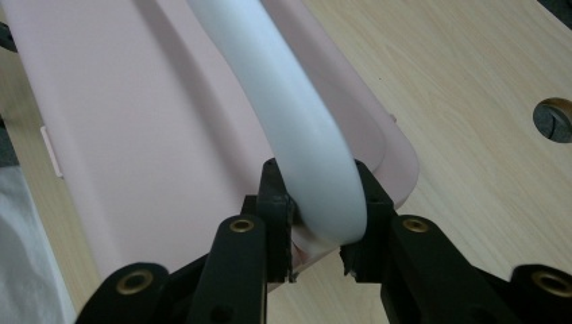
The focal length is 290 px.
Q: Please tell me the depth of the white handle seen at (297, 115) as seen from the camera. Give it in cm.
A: 6.8 cm
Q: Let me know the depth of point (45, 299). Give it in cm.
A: 32.6 cm
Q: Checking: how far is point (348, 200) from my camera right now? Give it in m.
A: 0.072 m
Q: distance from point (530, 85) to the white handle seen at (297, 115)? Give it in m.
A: 0.359 m
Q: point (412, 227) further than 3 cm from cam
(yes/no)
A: Yes
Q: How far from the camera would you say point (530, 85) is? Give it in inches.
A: 12.1 in
